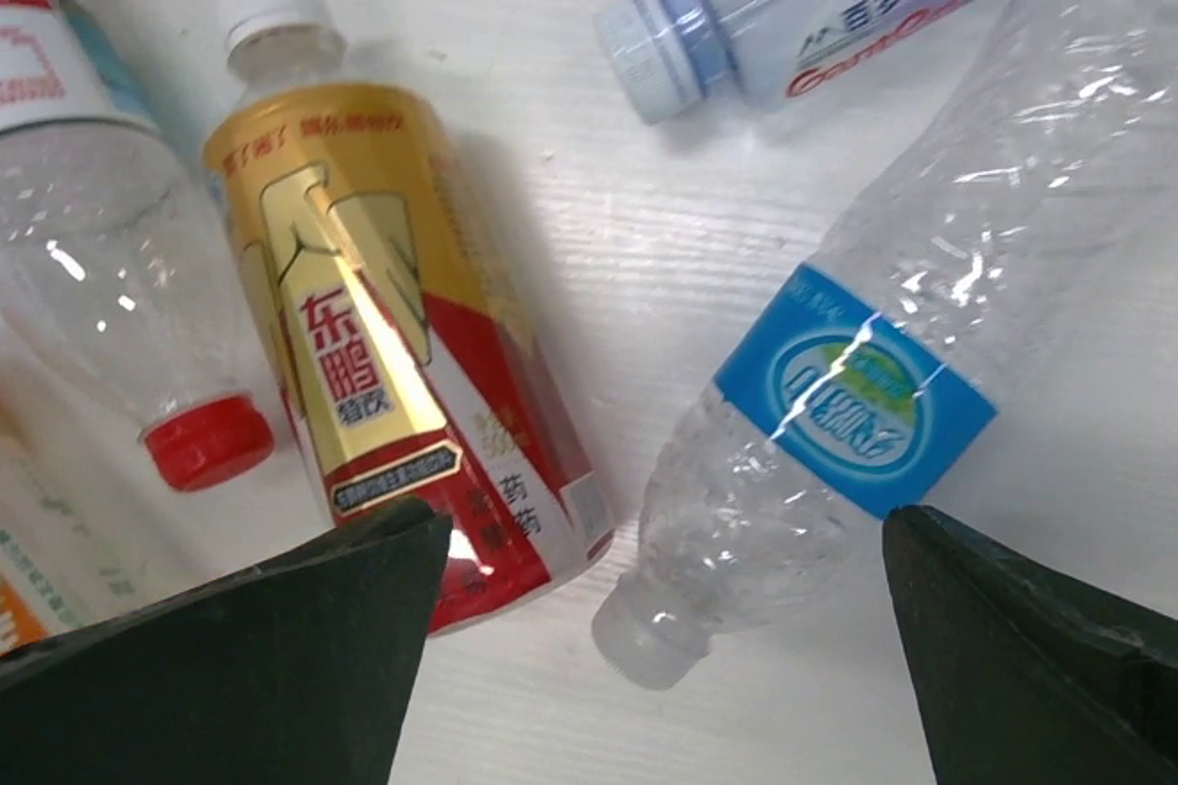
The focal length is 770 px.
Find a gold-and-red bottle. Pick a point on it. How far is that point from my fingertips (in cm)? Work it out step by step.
Where the fingertips would meet: pixel (661, 519), depth ≈ 14.9 cm
Gold-and-red bottle: pixel (425, 405), depth ≈ 18.6 cm
Ahead = object depth − fingertip depth = 18.6 − 14.9 = 3.7 cm
Right of the fingertips ≈ -5.8 cm
Down from the fingertips ≈ -2.3 cm
Straight-line distance = √(ahead² + right² + down²) = √(3.7² + (-5.8)² + (-2.3)²) = 7.3 cm
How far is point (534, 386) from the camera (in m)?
0.206
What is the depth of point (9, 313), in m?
0.214
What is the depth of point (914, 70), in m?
0.224
